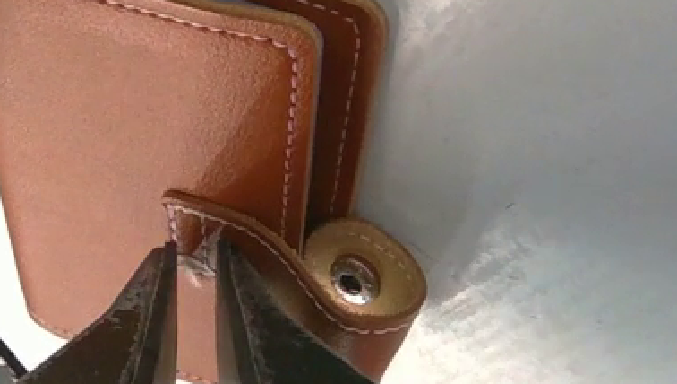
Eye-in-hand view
farther object (point (x=366, y=356) | point (x=285, y=26)) ... point (x=366, y=356)
camera distance point (x=183, y=273) minus point (x=629, y=218) (cm) ... 3.6
point (x=378, y=171) depth (cm) ... 13.6
